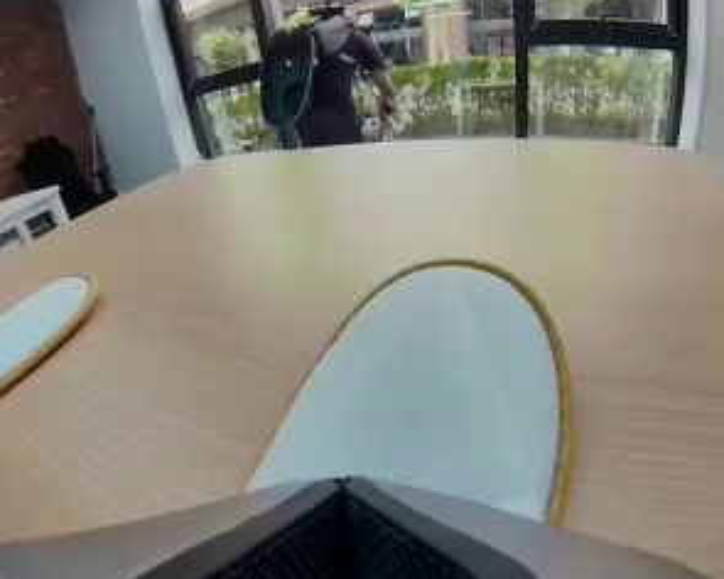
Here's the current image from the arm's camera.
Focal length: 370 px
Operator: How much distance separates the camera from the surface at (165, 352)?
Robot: 0.18 m
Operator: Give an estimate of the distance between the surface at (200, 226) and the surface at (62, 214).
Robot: 1.34 m
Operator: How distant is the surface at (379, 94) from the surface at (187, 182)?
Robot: 1.48 m
